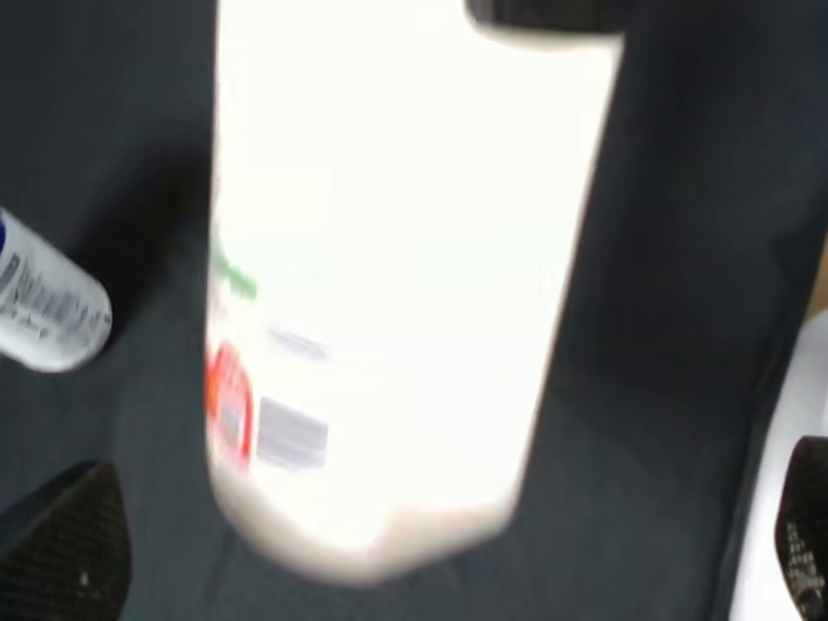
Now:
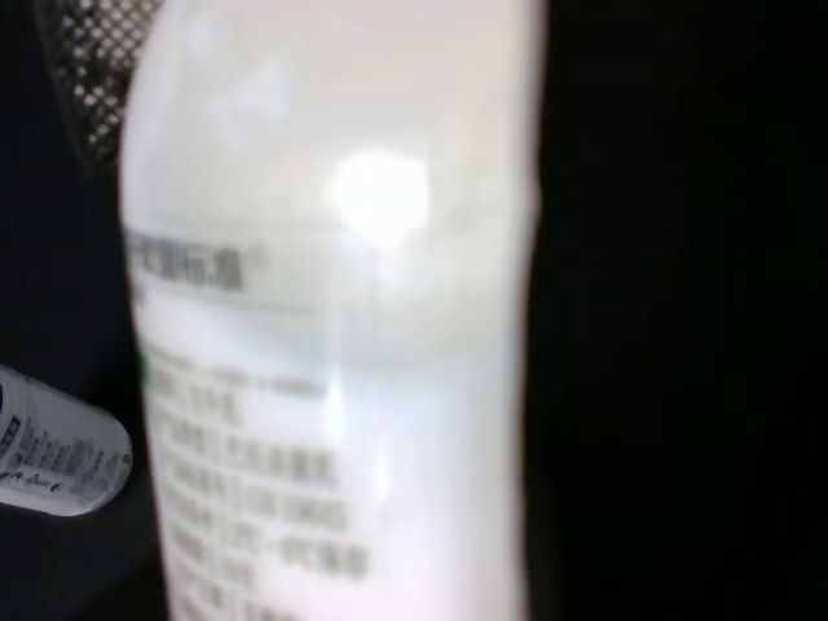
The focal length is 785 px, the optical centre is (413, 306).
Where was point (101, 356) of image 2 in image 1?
[82, 229]
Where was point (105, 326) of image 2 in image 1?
[87, 202]
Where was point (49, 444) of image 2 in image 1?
[43, 288]
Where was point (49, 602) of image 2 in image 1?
[27, 448]
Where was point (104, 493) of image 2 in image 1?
[85, 348]
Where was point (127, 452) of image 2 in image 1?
[108, 313]
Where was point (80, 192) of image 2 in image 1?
[66, 73]
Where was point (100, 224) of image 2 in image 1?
[84, 105]
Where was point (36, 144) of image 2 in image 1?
[24, 25]
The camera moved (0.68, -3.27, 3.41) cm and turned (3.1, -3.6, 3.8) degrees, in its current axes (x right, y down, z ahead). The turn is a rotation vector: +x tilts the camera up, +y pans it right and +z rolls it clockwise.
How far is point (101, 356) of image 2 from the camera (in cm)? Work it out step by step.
Same point in image 1: (82, 229)
Lens distortion: small
Corrected for the turn = (82, 229) rotated by (-3.1, 3.6, -3.8) degrees = (137, 293)
Parallax in y = 293 − 356 = -63 px
Pixels from centre = 293 − 306 = -13 px
Depth = (focal length × move down − pixels from centre × move ahead) / parallax = (785 × (-3.27) − (-13) × 3.41) / (-63) = (-2566.95 − (-44.33)) / (-63) = -2522.62 / (-63) = 40.0 cm
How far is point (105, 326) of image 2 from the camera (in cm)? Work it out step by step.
Same point in image 1: (87, 202)
Lens distortion: small
Corrected for the turn = (87, 202) rotated by (-3.1, 3.6, -3.8) degrees = (140, 266)
Parallax in y = 266 − 326 = -60 px
Pixels from centre = 266 − 306 = -40 px
Depth = (focal length × move down − pixels from centre × move ahead) / parallax = (785 × (-3.27) − (-40) × 3.41) / (-60) = (-2566.95 − (-136.4)) / (-60) = -2430.55 / (-60) = 40.5 cm
